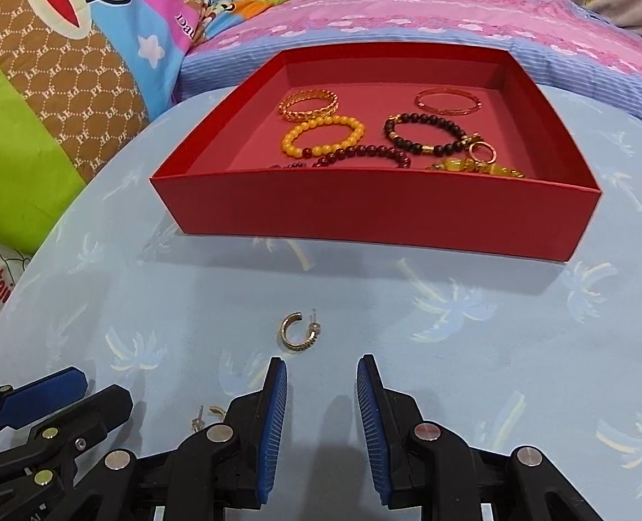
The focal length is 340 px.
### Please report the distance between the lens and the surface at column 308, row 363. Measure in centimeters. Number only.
14.7

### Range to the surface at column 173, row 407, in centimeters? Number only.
14.3

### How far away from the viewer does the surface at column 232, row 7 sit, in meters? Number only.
0.602

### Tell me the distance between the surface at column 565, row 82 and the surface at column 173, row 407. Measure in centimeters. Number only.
51.2

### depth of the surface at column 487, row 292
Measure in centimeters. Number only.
15.2

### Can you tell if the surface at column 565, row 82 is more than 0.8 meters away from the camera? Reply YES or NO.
NO

